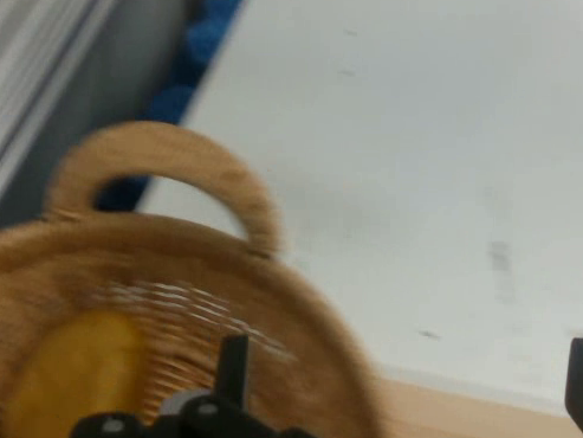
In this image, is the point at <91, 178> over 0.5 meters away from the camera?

nope

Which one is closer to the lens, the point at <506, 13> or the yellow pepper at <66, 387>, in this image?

the yellow pepper at <66, 387>

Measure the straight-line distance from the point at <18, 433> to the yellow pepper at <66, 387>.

0.026 meters

